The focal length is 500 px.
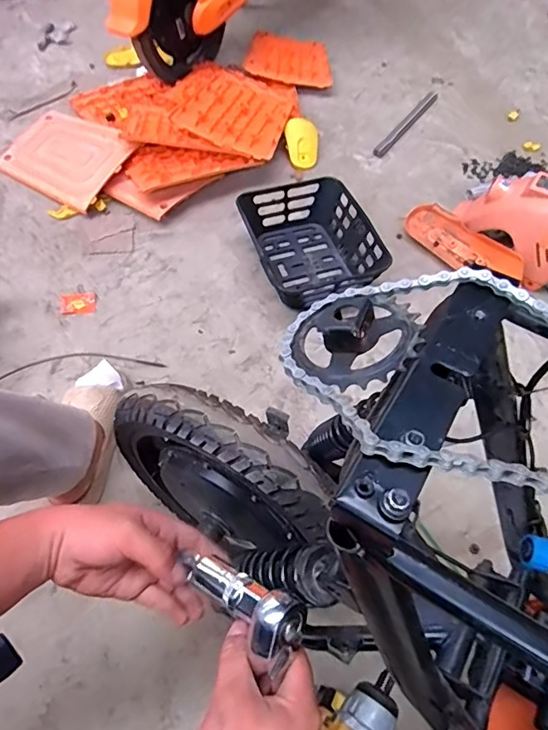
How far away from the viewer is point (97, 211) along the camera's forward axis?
118.9 centimetres

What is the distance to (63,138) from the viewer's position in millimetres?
1264

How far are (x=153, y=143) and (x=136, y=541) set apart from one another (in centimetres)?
111.6

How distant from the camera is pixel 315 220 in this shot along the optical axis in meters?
1.20

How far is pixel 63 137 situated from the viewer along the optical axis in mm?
1266

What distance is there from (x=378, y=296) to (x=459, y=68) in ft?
5.64

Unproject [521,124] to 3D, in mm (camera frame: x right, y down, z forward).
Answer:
(733, -713, 1468)

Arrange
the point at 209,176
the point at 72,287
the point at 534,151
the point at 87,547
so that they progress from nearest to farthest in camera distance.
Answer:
the point at 87,547, the point at 72,287, the point at 209,176, the point at 534,151

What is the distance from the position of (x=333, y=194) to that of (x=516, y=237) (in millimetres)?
416

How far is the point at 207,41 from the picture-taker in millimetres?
1555

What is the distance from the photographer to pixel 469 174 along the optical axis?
134.2 centimetres

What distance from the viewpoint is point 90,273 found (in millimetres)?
1086

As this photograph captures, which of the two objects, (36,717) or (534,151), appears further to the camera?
(534,151)

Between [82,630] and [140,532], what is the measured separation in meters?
0.46

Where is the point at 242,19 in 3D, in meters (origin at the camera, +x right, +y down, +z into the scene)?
(-0.110, -1.186, 1.703)

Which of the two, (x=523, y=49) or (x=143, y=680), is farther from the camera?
(x=523, y=49)

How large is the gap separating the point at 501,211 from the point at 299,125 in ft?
1.97

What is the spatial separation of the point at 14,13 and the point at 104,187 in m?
1.25

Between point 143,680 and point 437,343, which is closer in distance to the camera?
point 437,343

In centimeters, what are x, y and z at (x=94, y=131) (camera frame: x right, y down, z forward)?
(-46.6, -60.7, 128.8)

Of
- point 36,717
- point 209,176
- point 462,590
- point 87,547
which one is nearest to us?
point 462,590

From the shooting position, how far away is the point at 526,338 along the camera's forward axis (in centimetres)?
105.5

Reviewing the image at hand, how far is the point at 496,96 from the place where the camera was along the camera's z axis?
1.55 meters
